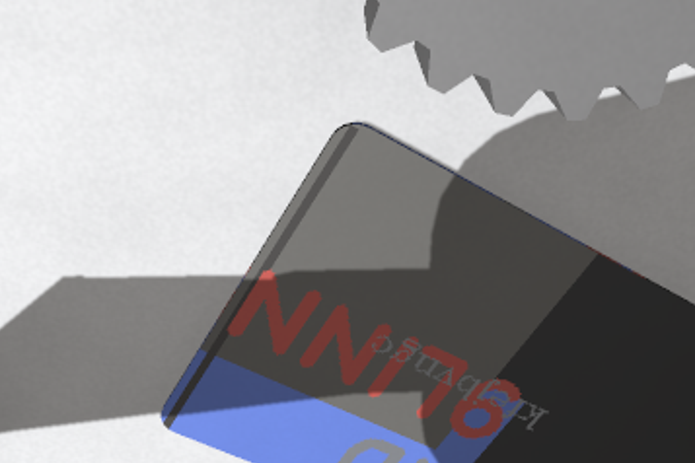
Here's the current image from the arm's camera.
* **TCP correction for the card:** right 18 millimetres and up 5 millimetres
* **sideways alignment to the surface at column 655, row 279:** right 40 millimetres
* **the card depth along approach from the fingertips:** 7 millimetres
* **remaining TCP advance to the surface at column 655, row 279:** 8 millimetres
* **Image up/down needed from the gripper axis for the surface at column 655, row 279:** up
